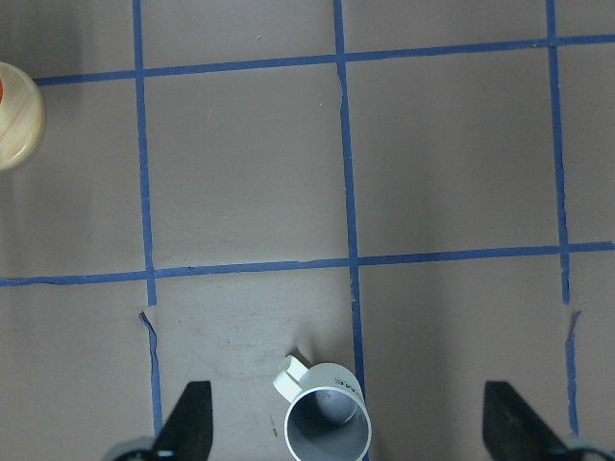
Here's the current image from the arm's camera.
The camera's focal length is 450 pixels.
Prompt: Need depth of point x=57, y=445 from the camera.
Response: 533 mm

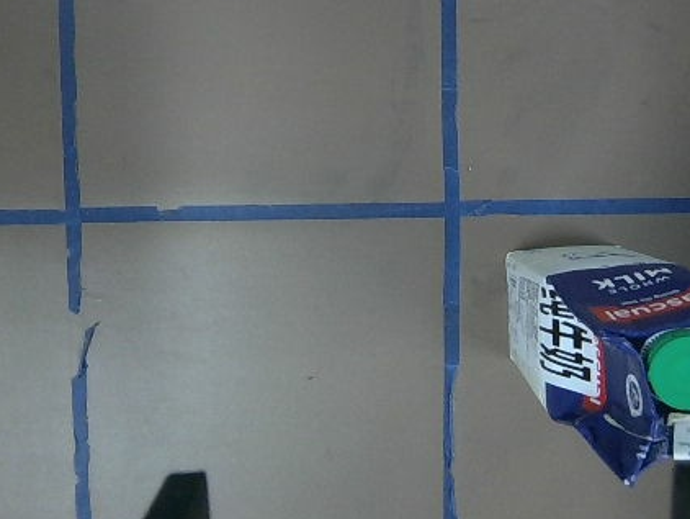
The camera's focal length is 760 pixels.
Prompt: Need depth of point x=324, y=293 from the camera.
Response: 497 mm

